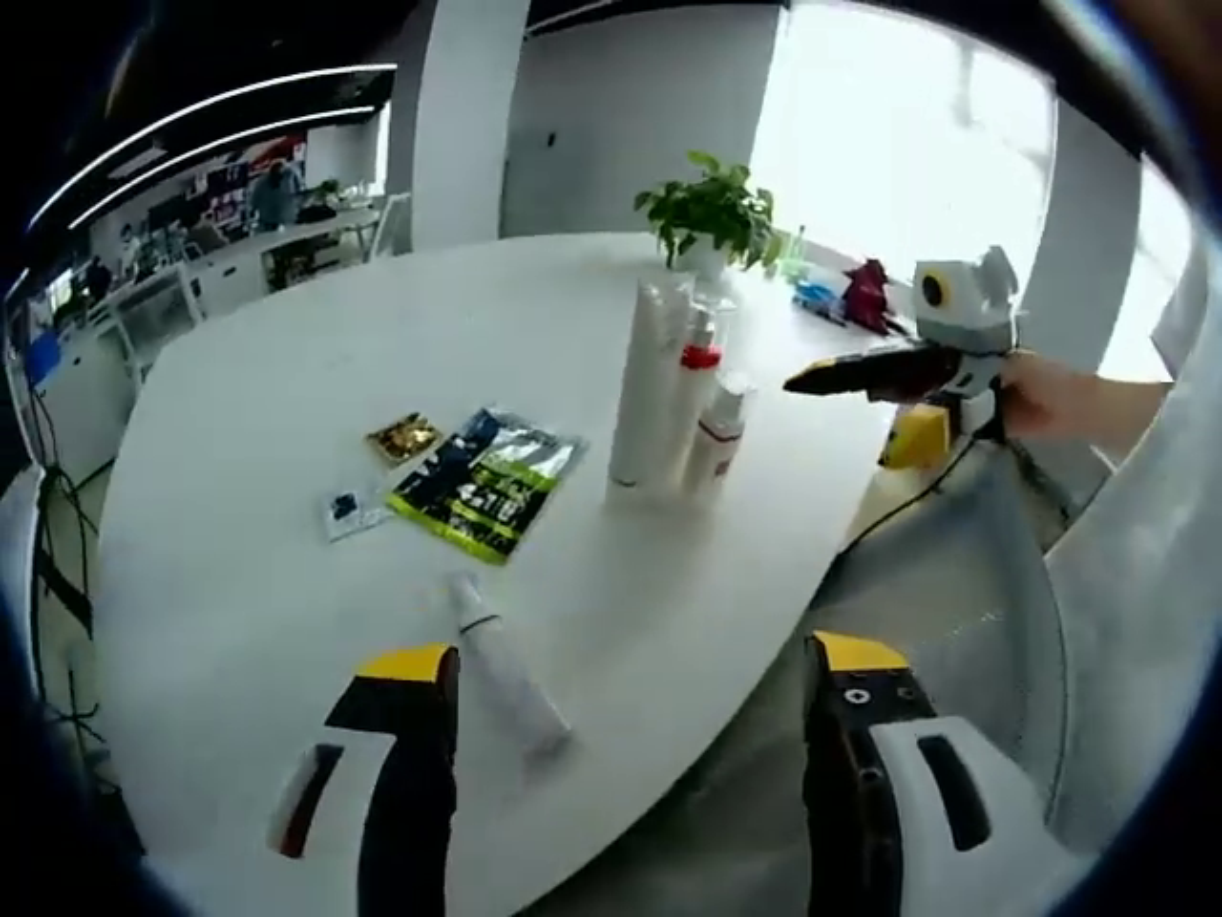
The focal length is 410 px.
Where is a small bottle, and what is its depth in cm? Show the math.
Position in the image: (718, 430)
Opposite edges: (696, 428), (739, 443)
Size in pixels = √((739 - 696)² + (443 - 428)²) = 46 px
Real size ≈ 3.4 cm
Distance = focal length × real size / size in pixels = 410 × 3.4 / 46 = 30.3 cm
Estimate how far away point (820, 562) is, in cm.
31.3
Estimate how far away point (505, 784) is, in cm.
16.1
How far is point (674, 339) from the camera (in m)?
0.251
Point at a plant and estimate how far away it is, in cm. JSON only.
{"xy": [715, 205], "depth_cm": 83.7}
